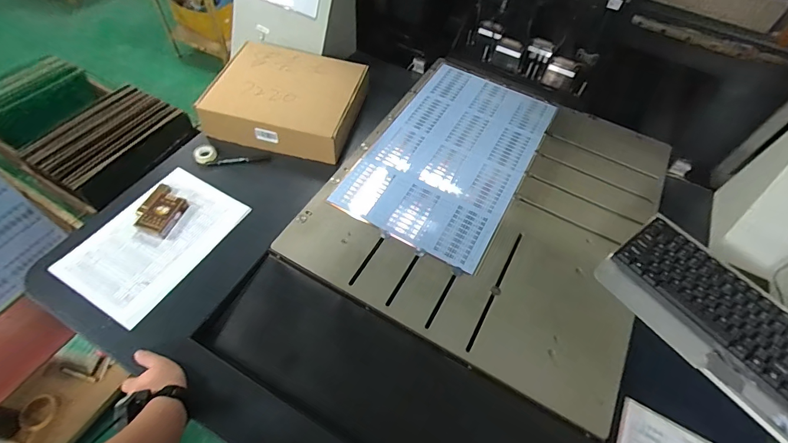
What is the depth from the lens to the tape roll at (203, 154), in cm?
88.5
